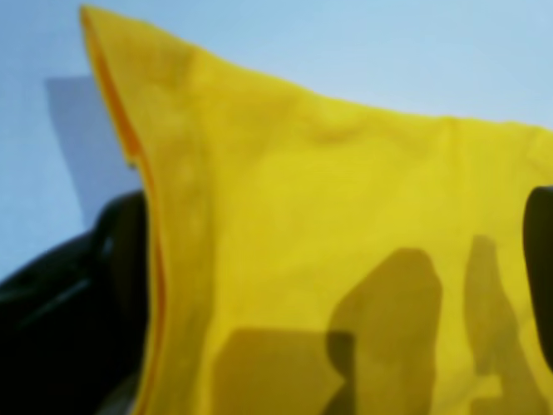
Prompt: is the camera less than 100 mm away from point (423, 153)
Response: no

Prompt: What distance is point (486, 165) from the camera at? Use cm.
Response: That's 15 cm.

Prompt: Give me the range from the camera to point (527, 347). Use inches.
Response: 5 in, roughly.

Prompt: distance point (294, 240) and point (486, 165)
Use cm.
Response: They're about 7 cm apart.

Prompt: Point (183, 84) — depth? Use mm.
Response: Estimated at 133 mm.

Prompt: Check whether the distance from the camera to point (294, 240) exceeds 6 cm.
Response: yes

